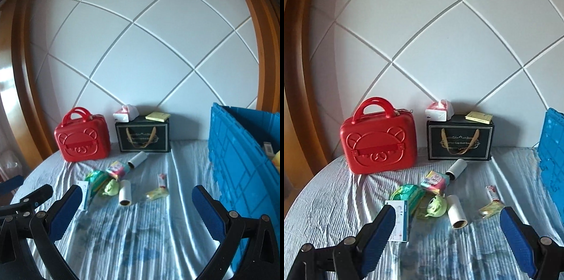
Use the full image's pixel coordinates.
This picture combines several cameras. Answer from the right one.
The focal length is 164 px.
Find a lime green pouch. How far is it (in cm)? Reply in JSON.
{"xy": [434, 206], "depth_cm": 45.5}
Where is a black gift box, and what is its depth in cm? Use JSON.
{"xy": [460, 142], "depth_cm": 68.7}
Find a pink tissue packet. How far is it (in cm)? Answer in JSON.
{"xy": [435, 181], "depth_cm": 55.9}
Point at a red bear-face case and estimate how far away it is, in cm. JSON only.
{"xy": [379, 144], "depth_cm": 56.5}
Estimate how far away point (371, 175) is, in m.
0.64
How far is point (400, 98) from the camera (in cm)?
68.8
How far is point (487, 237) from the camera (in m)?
0.43
